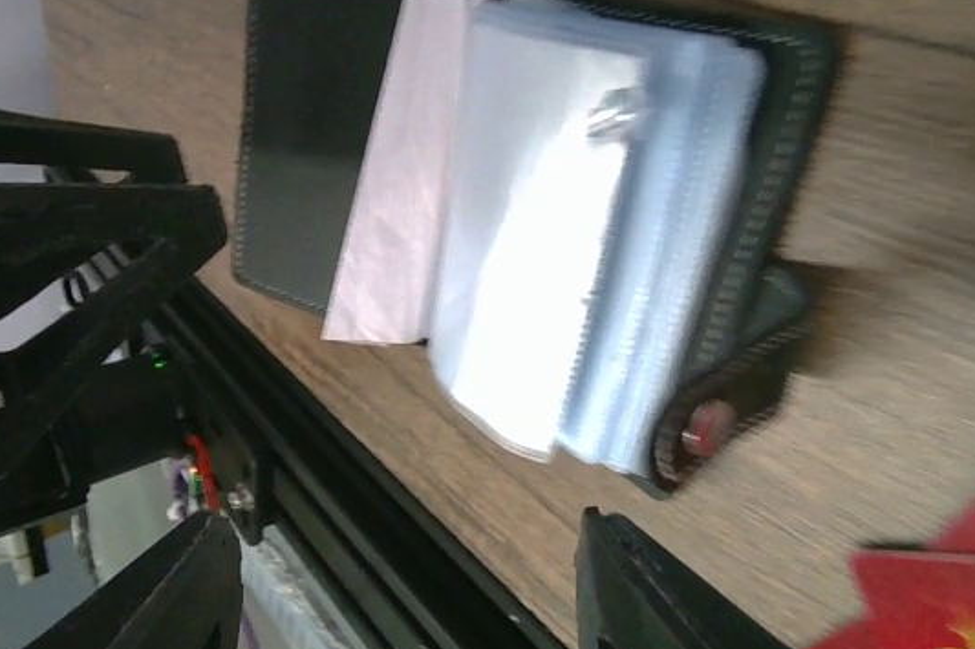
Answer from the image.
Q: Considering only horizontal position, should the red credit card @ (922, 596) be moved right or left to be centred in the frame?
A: left
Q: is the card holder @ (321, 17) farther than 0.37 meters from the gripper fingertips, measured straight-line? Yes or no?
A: no
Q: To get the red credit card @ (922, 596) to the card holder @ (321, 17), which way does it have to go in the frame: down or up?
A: up
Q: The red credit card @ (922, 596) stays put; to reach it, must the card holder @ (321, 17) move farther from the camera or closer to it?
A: closer
